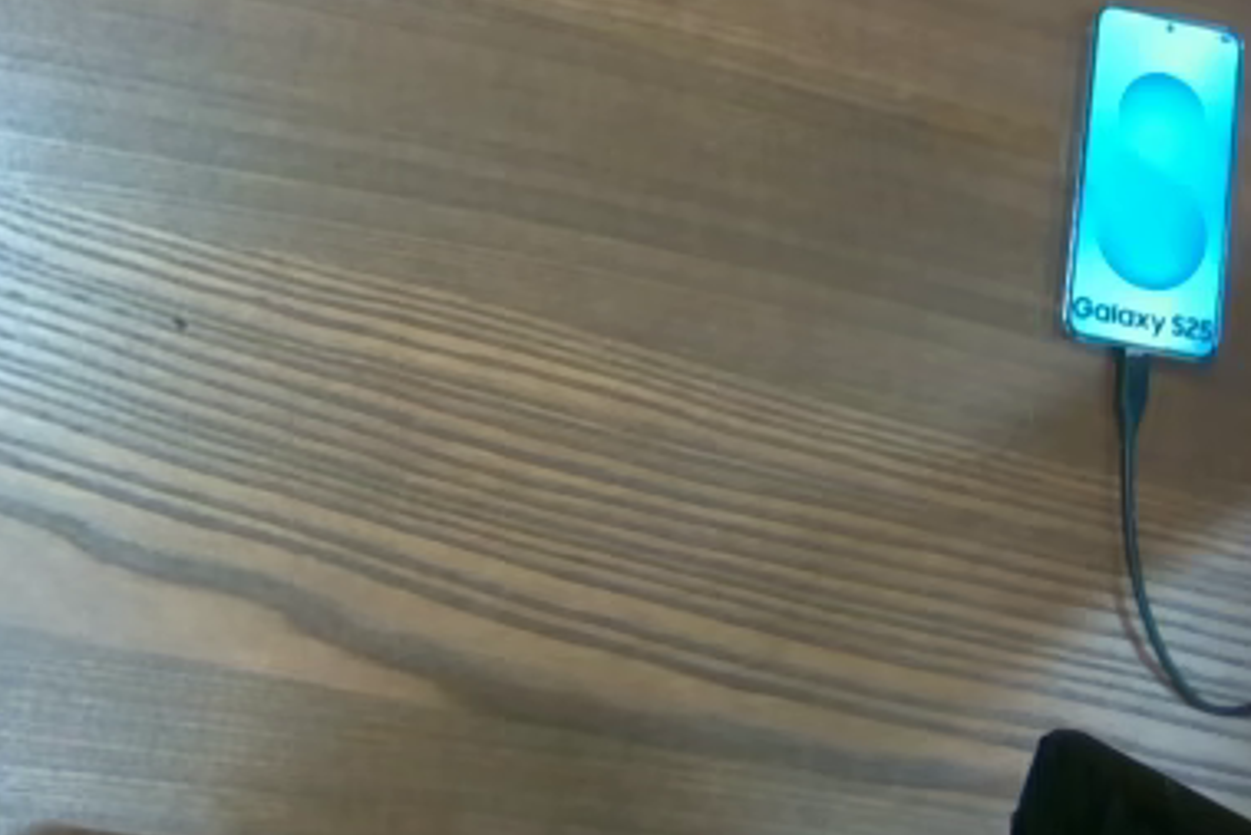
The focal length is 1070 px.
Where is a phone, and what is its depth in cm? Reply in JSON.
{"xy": [1170, 61], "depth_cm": 45.1}
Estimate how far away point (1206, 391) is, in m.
0.447
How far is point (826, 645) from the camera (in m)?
0.416
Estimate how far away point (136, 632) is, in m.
0.382
